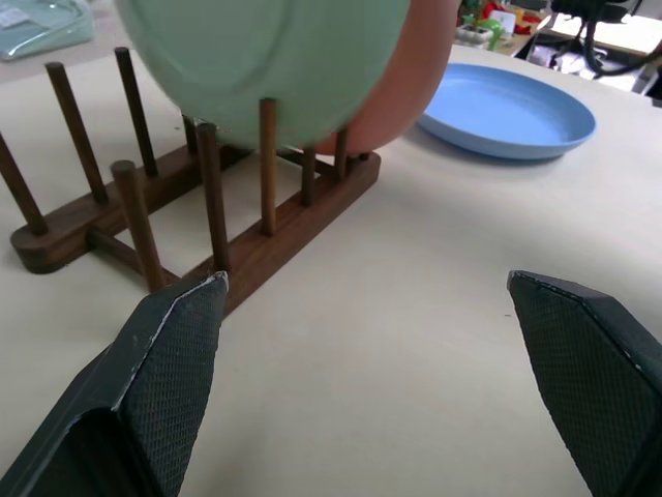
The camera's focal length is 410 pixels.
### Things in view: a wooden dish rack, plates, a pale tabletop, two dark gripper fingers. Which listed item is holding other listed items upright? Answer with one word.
Rack

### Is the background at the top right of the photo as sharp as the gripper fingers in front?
No, the cluttered background at the top right looks blurrier than the gripper fingers.

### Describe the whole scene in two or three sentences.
A robot gripper with two dark, textured fingers is open above a pale tabletop. A dark wooden rack with upright pegs holds a green plate and a pinkish-red one, while a blue plate lies flat on the table to the right. Some blurry clutter is visible in the background.

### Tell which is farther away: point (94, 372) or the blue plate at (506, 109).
The blue plate at (506, 109)

